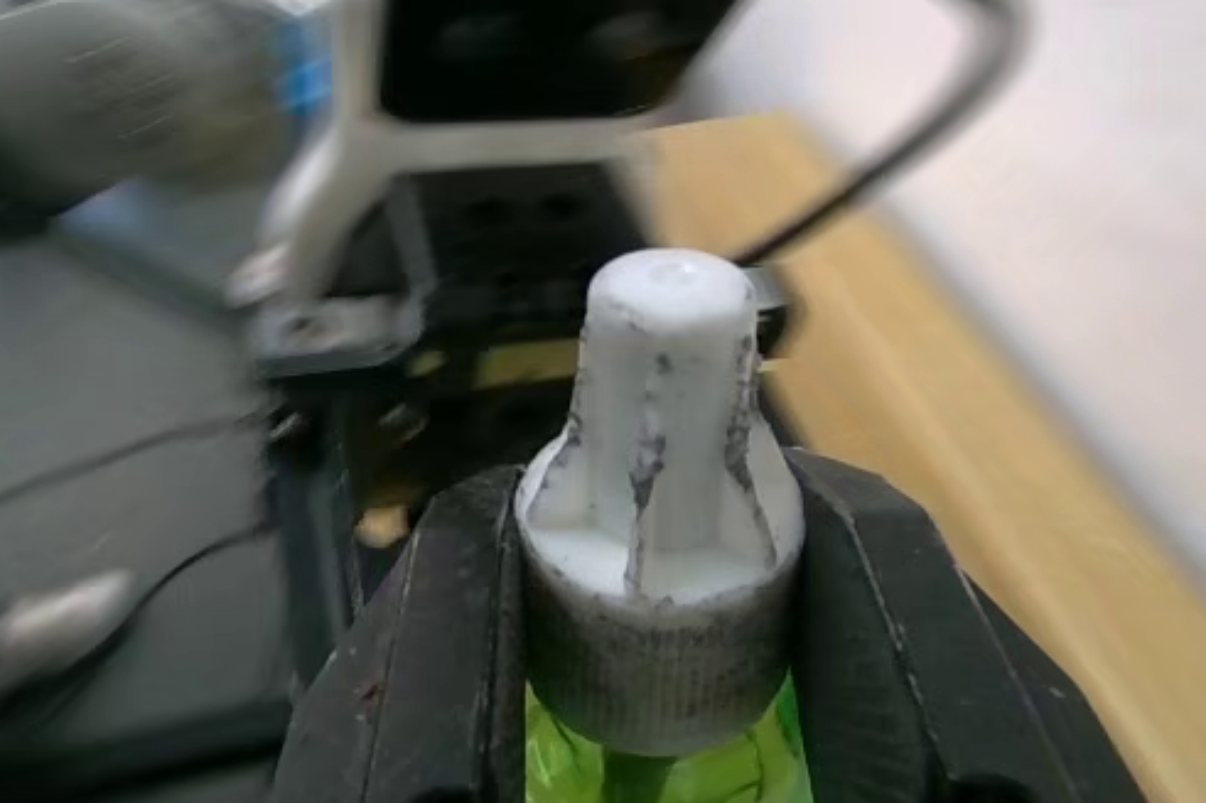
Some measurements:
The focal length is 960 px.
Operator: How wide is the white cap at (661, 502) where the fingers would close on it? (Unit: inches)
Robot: 0.9 inches.
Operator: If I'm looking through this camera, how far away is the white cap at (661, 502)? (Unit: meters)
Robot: 0.076 meters.
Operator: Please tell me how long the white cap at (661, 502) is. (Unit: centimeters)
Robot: 4.4 centimeters.
